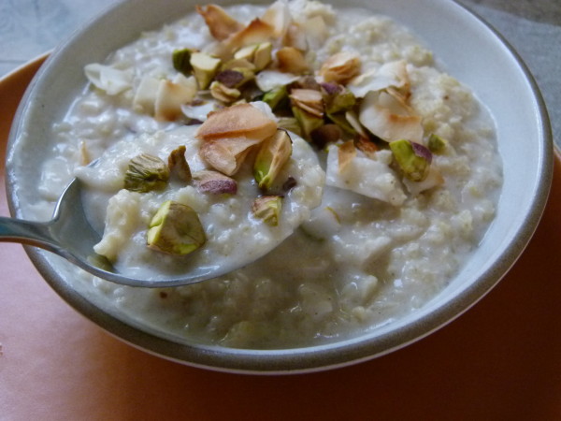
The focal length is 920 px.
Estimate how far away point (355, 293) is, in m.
0.225
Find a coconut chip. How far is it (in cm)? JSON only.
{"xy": [219, 21], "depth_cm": 28.8}
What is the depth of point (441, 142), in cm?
25.0
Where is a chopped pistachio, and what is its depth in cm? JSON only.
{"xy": [272, 158], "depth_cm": 22.4}
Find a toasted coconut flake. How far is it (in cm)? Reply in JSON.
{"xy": [237, 123], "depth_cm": 23.4}
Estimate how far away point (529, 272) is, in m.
0.250
